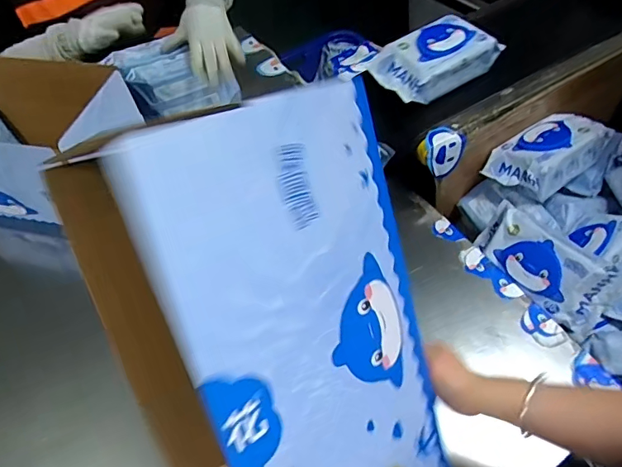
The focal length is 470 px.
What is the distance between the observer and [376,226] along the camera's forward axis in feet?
1.281

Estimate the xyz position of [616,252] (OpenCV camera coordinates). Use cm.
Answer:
(53.5, 3.4, 81.0)

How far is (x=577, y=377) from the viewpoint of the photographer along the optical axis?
65.6 centimetres

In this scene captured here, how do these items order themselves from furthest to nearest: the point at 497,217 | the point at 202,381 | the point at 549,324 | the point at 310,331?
the point at 497,217 → the point at 549,324 → the point at 310,331 → the point at 202,381

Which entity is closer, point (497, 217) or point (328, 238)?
point (328, 238)

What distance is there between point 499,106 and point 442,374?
0.588 m

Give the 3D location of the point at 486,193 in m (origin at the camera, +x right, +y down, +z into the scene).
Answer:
(0.355, -0.080, 0.944)

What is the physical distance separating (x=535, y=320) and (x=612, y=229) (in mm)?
248

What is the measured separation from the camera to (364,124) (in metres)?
0.380

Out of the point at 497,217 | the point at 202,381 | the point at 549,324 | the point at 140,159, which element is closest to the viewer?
the point at 140,159

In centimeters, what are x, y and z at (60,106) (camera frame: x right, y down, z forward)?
(-59.4, -30.2, 112.2)

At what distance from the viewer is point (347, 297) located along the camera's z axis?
0.368 m

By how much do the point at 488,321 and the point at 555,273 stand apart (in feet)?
0.421

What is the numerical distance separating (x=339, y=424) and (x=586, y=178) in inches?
33.23

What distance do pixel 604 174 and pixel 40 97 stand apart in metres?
1.253

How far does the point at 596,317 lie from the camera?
0.726m

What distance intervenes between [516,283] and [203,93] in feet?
2.409

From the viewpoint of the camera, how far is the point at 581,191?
936mm

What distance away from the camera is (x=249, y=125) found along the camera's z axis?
0.996 feet

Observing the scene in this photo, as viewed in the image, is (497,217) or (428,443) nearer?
(428,443)

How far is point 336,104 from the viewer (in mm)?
357

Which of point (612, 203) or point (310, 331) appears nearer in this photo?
point (310, 331)

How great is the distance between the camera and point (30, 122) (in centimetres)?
109.1
